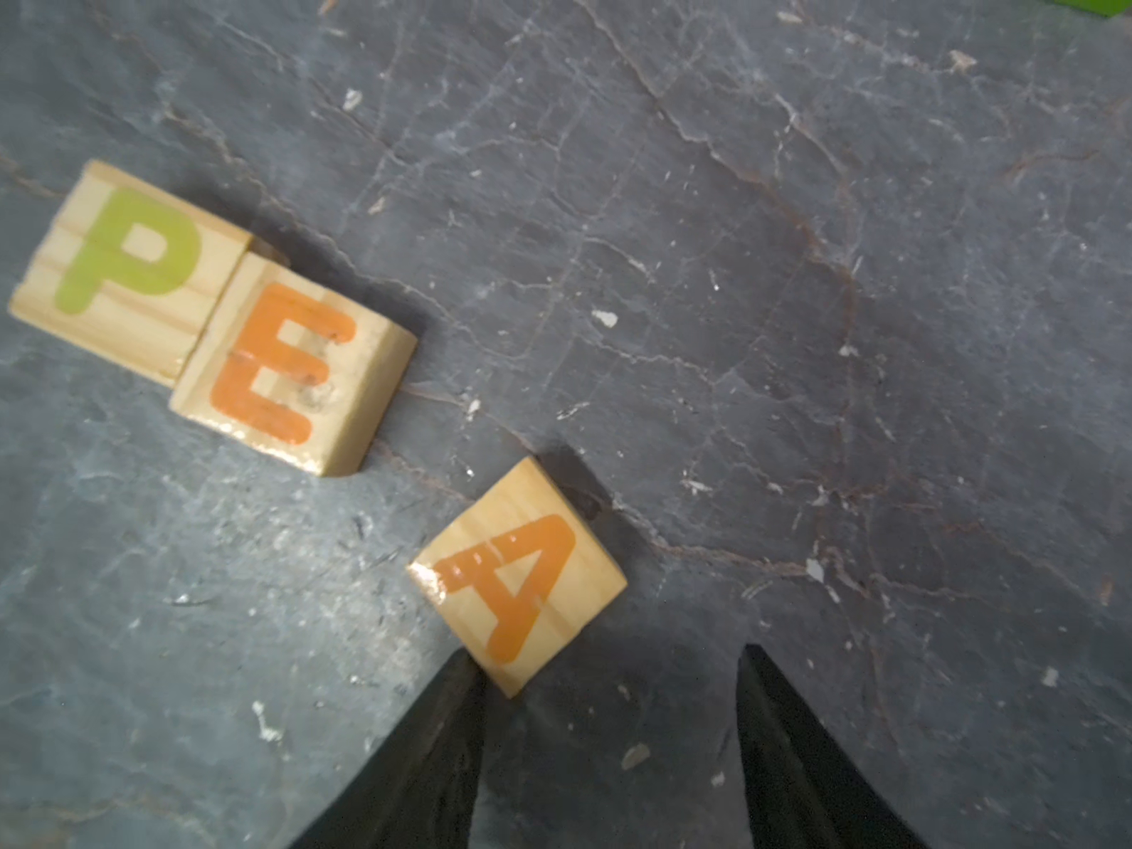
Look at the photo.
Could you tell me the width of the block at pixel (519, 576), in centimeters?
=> approx. 3.0 cm
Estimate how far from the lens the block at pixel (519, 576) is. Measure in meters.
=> approx. 0.089 m
